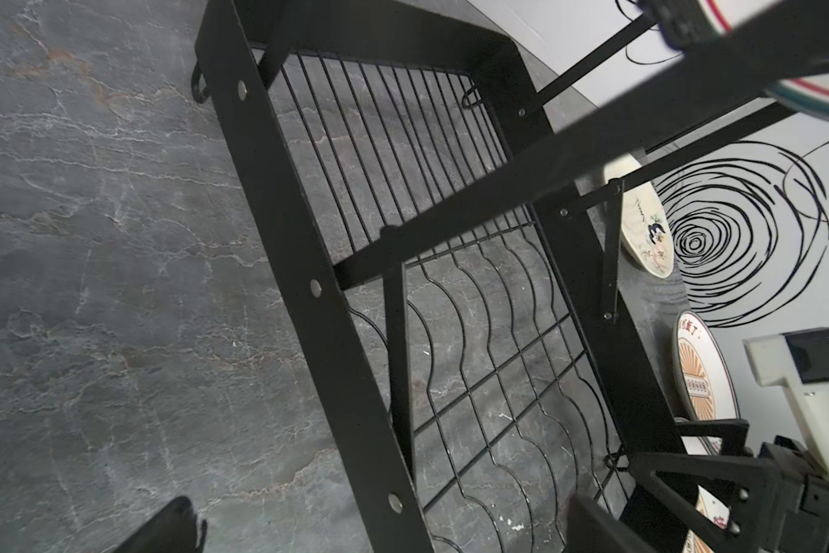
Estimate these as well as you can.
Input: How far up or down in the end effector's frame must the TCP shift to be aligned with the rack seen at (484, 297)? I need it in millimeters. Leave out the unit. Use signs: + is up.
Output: -70
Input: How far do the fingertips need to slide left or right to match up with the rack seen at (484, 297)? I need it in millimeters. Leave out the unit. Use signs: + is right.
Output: 87
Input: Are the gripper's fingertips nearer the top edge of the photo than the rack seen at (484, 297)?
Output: no
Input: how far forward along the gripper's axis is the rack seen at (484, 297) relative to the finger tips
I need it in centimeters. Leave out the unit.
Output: 23.1
